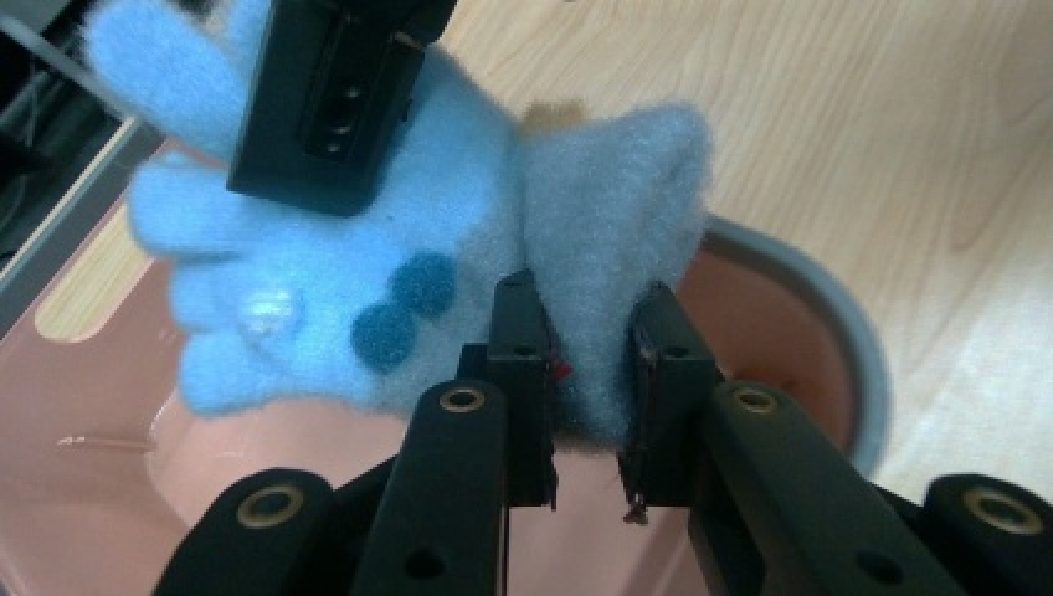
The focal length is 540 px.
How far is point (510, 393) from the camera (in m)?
0.07
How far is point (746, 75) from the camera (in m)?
0.24
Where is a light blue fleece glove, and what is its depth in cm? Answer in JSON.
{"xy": [331, 306], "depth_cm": 10.1}
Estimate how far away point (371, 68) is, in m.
0.09
